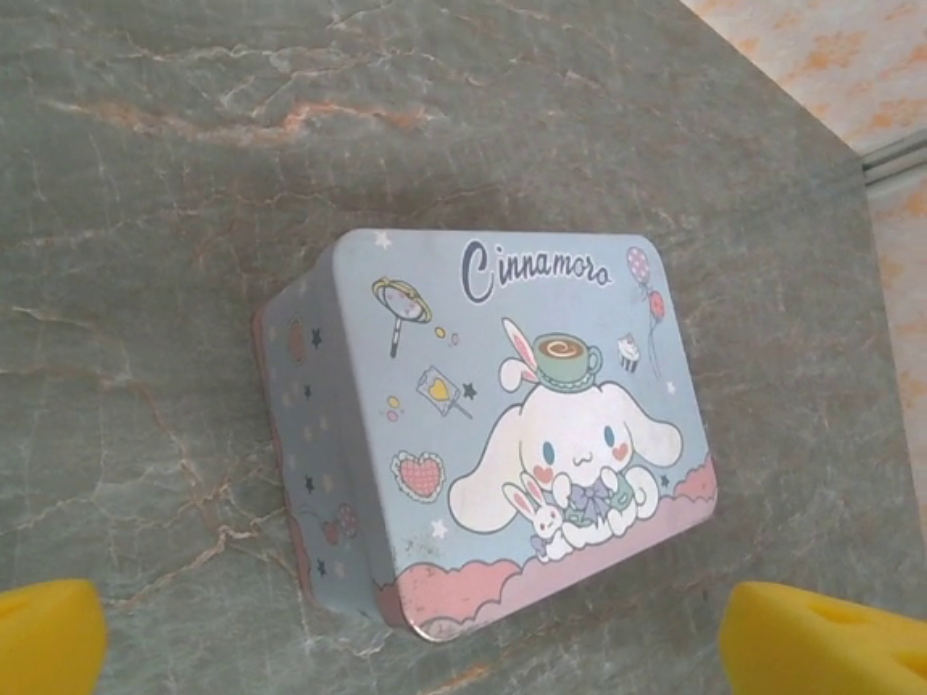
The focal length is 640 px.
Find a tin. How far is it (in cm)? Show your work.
Location: (508, 408)
Edges: (451, 231), (523, 606)
Size in pixels = √((523 − 451)² + (606 − 231)²) = 382 px
True size ≈ 12.8 cm
Distance from the camera = focal length × true size ÷ size in pixels = 640 × 12.8 ÷ 382 = 21.4 cm
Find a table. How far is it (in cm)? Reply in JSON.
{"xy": [91, 231], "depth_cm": 22.5}
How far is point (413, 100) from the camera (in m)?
0.328
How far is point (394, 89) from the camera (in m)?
0.322
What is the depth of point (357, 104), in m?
0.306
